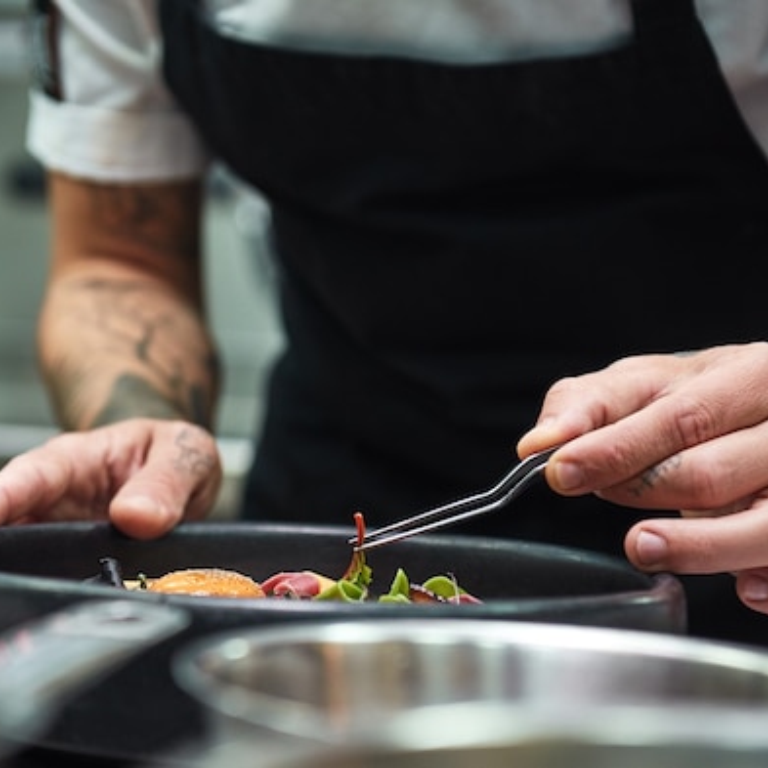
> What is the longest measurement of the plated food? Round it.
Around 14 centimetres
